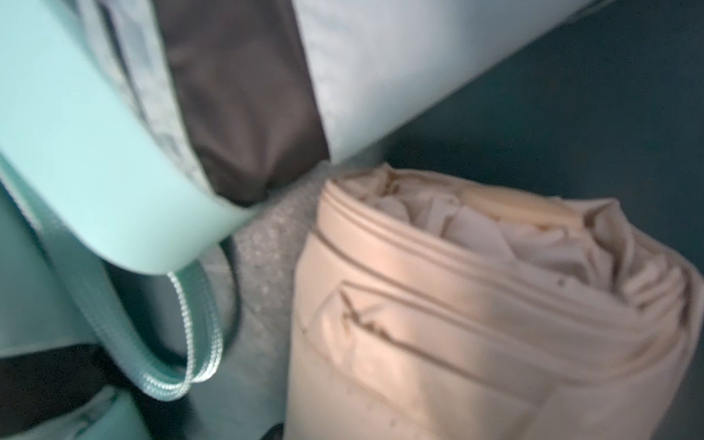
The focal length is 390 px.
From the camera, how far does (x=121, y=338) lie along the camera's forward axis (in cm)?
9.6

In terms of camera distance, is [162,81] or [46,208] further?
[46,208]

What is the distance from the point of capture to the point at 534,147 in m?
0.078

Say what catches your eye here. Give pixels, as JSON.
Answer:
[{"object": "umbrella", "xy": [478, 367]}]

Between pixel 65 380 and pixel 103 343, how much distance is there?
0.037 feet

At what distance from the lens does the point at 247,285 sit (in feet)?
0.308

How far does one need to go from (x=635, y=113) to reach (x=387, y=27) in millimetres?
60

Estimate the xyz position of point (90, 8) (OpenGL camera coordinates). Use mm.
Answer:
(-32, 25, -56)

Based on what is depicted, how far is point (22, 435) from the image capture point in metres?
0.078

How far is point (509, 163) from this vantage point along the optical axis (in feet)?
0.261

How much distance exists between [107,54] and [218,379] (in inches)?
2.77

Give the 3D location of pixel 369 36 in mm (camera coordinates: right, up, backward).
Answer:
(3, 22, -50)

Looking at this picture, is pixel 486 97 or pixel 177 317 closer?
pixel 486 97

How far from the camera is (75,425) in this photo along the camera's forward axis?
8.5 cm

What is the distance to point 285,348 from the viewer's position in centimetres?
9.6

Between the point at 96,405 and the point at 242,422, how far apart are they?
0.030 metres

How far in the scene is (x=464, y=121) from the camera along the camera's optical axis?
0.260 feet

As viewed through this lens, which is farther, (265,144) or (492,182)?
(492,182)
